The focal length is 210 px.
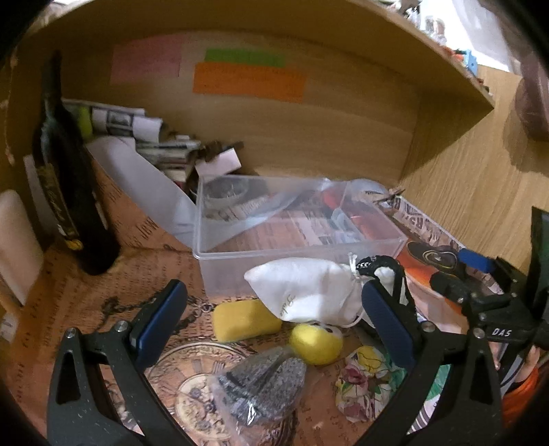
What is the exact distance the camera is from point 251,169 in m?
0.418

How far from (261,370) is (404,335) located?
0.369 ft

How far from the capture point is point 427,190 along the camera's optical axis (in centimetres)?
40.2

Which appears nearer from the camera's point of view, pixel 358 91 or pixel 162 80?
pixel 162 80

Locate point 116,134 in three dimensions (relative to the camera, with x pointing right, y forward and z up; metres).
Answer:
(-0.207, 0.203, 0.115)

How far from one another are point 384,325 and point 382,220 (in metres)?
0.233

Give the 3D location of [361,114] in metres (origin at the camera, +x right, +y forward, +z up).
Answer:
(0.190, 0.381, 0.231)

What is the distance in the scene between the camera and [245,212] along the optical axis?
1.126 feet

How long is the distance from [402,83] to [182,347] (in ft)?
1.992

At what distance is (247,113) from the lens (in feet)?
1.144

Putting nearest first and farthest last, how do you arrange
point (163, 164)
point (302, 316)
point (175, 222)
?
1. point (302, 316)
2. point (163, 164)
3. point (175, 222)

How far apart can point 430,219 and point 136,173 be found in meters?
0.575

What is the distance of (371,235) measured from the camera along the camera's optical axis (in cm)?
30.1

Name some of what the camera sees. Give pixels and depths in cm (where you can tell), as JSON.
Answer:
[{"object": "clear bag", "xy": [264, 388]}, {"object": "clear plastic box", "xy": [299, 247]}, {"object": "floral cloth", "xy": [367, 381], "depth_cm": 13.2}, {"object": "yellow sponge", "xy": [244, 319], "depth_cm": 17.2}, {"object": "yellow plush ball", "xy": [316, 343], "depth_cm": 14.8}, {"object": "dark bottle", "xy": [65, 192]}]

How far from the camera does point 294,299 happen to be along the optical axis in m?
0.164

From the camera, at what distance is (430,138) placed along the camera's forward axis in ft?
1.214

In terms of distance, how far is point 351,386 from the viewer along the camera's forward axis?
12.6 cm

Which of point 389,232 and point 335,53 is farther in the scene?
point 335,53
